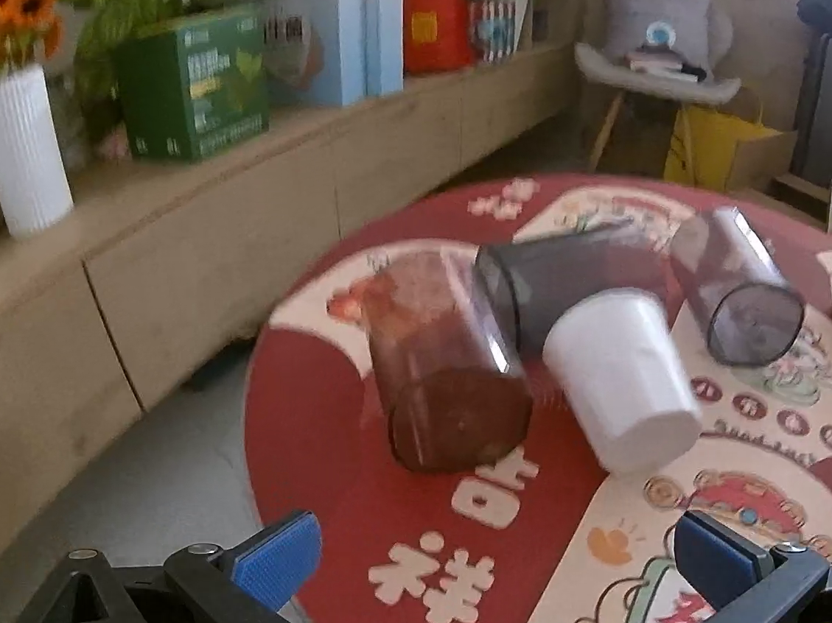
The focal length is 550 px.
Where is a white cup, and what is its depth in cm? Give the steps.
Position in the image: (612, 356)
Opposite edges: (584, 299), (671, 460)
Apparent size = √((671 − 584)² + (460 − 299)²) = 183 px
Real size ≈ 8.4 cm
Depth = focal length × real size ÷ apparent size = 550 × 8.4 ÷ 183 = 25.2 cm
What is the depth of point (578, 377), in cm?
24.5
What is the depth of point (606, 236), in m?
0.297
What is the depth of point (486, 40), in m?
1.059
